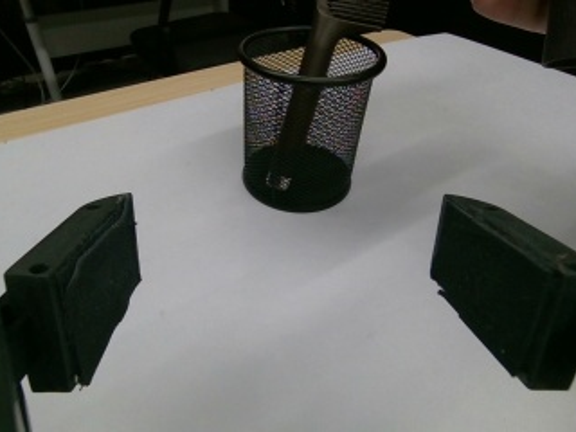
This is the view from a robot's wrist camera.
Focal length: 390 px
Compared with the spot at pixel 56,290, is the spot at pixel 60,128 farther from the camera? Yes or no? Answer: yes
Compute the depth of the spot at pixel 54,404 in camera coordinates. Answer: about 169 mm
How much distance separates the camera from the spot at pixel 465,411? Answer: about 185 mm
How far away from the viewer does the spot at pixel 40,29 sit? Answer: about 1310 mm
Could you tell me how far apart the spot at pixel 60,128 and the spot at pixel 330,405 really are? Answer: about 319 mm
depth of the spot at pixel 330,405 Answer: about 181 mm
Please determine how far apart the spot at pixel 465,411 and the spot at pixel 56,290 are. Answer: about 188 mm
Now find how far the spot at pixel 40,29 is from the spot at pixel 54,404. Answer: about 1562 mm
